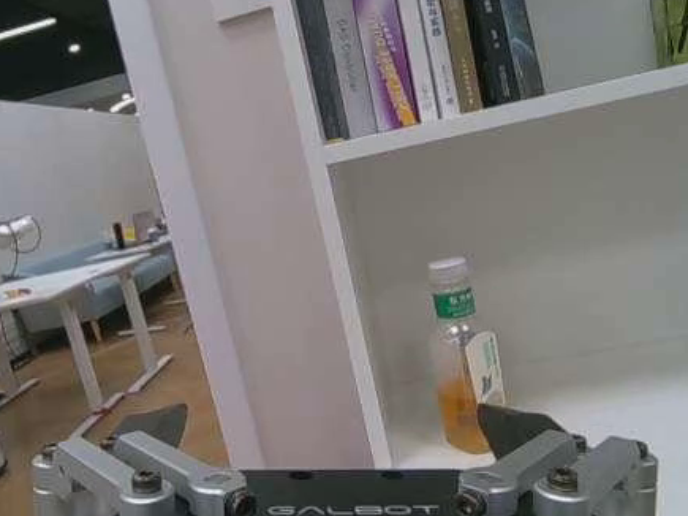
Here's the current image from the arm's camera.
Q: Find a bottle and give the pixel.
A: 461,374
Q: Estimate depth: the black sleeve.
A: I can't spot any black sleeve.
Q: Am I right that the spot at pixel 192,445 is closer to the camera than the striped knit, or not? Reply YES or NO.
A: I can't answer that: there isn't a striped knit in the photo.
